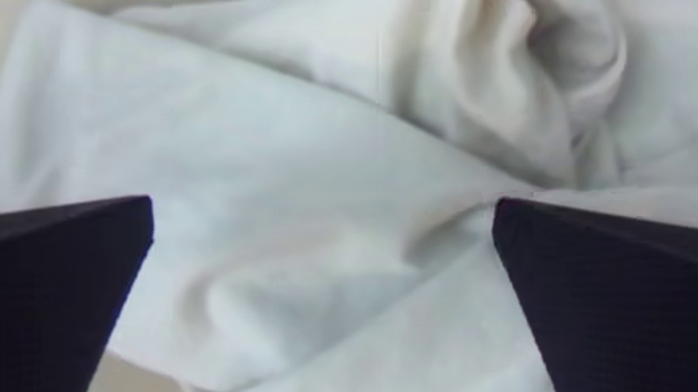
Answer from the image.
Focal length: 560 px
From the viewpoint of this photo, the spot at (54, 154) is 19.0 centimetres away.
In camera coordinates, the spot at (626, 346) has a depth of 6.9 centimetres.
Between the spot at (155, 86) and the spot at (626, 346), the distance is 14.5 centimetres.
Measured from the camera, the closer of the spot at (637, 226) and the spot at (242, 25) is the spot at (637, 226).
The range from the camera to the spot at (63, 120) is 18.5 centimetres.
